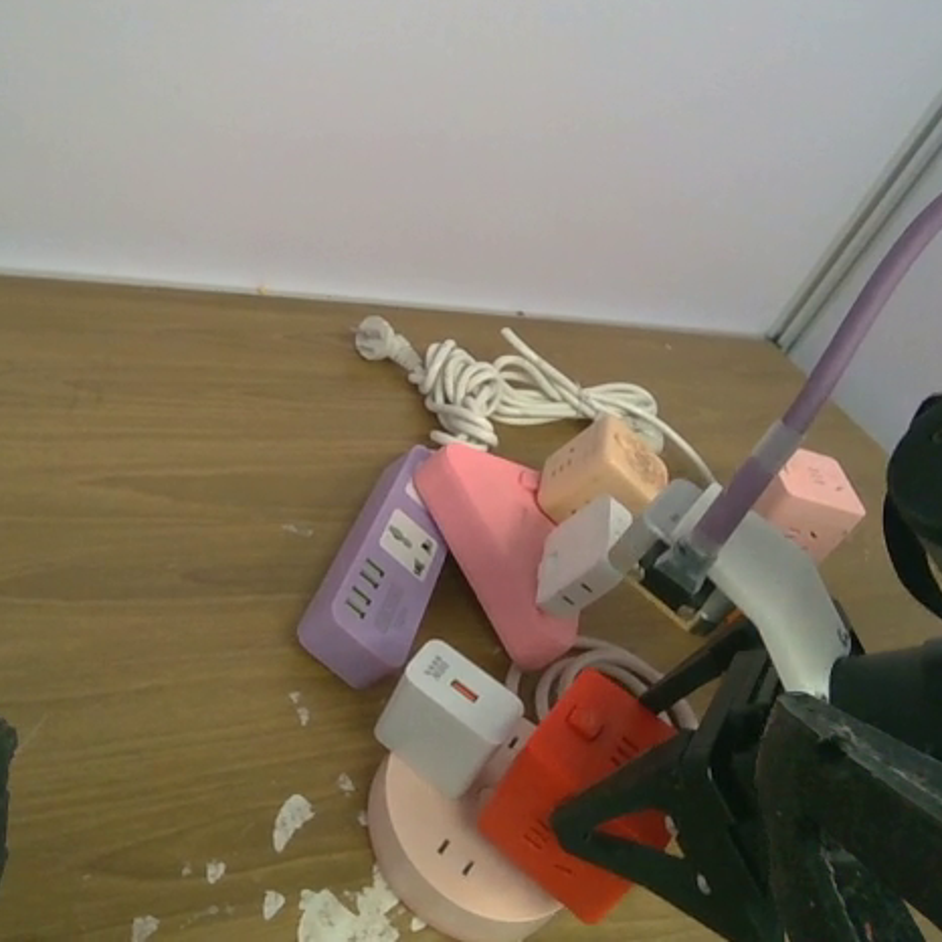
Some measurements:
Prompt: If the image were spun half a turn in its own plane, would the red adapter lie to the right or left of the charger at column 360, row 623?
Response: Left

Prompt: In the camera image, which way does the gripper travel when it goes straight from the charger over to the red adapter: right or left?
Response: Right

